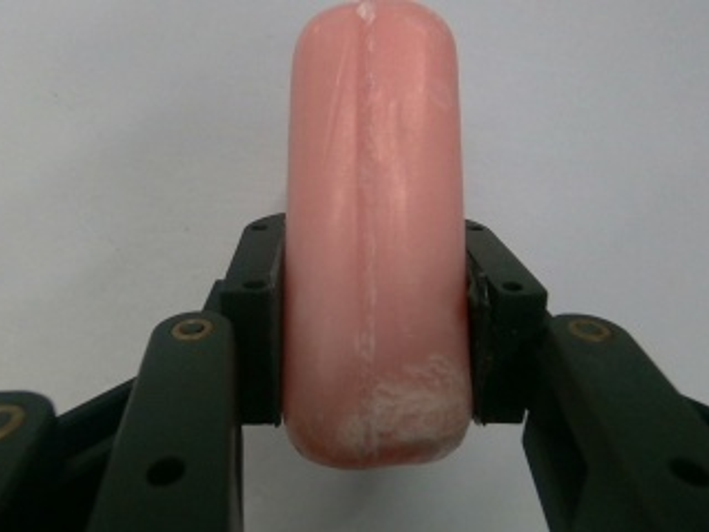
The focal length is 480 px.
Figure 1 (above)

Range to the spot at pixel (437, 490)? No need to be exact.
About 13 cm.
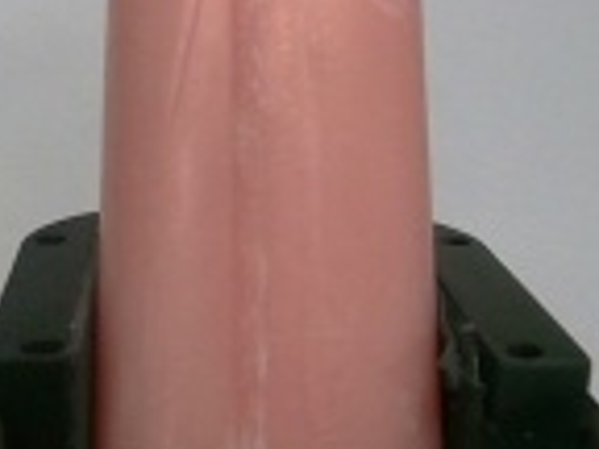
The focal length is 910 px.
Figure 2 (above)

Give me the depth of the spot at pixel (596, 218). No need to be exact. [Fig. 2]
Roughly 27 cm.
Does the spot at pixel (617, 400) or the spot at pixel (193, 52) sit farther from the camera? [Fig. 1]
The spot at pixel (193, 52) is the farther one.
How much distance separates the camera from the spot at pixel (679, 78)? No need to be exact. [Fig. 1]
I'd estimate 16 cm.
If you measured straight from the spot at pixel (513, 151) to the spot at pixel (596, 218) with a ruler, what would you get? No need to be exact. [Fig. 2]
They're about 3 cm apart.
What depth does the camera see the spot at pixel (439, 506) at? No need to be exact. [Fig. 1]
That's 13 cm.
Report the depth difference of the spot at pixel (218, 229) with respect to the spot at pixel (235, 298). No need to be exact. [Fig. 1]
The spot at pixel (218, 229) is 6 cm farther back.
